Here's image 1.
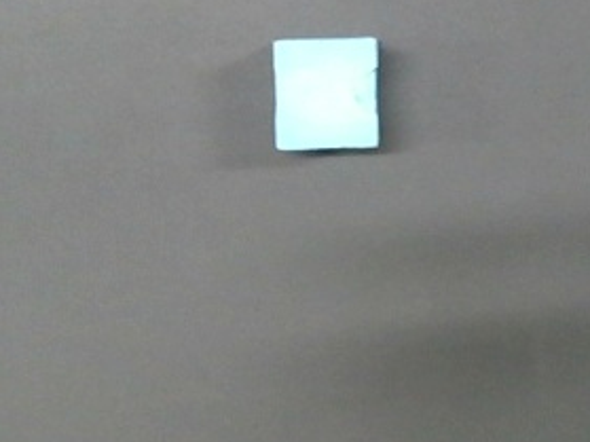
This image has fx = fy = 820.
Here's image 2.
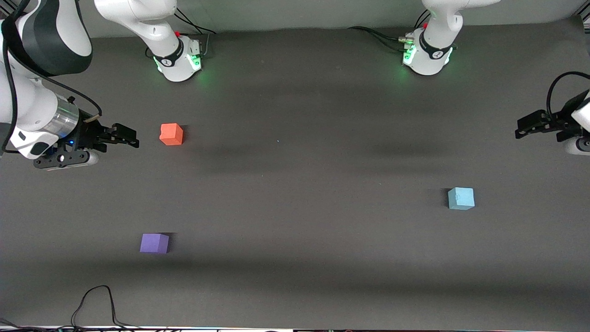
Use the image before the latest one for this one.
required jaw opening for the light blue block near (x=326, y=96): 6 centimetres
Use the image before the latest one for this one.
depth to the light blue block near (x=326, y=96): 47 centimetres
